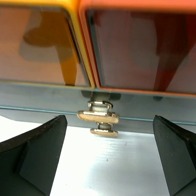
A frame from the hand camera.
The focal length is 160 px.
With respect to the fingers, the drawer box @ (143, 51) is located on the right.
